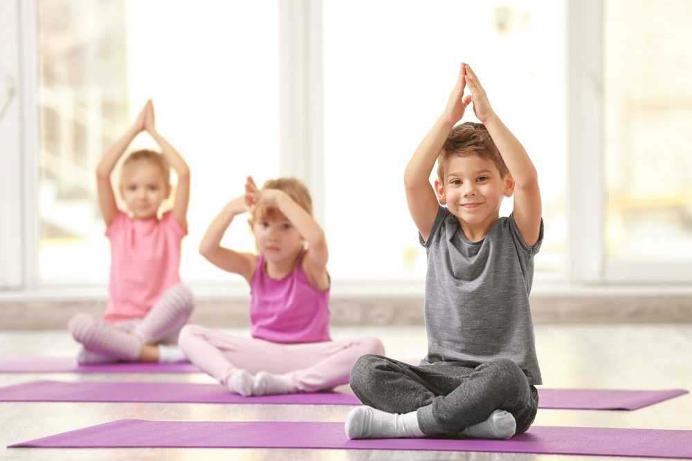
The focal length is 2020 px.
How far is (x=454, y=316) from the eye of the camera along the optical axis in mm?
3741

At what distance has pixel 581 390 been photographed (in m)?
4.76

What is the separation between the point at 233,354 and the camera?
490cm

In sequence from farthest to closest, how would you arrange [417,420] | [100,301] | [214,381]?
[100,301] → [214,381] → [417,420]

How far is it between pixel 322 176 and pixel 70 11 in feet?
4.30

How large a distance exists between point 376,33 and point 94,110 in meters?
1.27

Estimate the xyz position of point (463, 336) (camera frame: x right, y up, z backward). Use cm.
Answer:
(22, -20, -373)

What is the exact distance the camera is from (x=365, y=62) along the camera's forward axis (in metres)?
8.62

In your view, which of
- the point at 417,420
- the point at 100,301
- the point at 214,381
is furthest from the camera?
the point at 100,301

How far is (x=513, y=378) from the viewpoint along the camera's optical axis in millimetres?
3427

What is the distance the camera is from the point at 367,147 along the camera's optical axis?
867cm

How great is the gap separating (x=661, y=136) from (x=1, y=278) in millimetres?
2753

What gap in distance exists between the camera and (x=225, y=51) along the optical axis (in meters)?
8.65

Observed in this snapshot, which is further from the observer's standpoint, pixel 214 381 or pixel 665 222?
pixel 665 222

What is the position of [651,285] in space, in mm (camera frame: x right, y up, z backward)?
(1234, -221, -8163)

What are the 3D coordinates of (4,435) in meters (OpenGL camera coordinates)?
(-0.64, -0.38, -3.76)

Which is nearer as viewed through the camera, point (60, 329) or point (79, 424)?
point (79, 424)

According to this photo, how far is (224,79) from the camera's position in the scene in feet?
28.5

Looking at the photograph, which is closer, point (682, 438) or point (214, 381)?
point (682, 438)

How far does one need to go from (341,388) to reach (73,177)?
4.18m

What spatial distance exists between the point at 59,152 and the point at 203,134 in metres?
0.63

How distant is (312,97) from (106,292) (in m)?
1.19

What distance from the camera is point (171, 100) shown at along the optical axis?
28.6ft
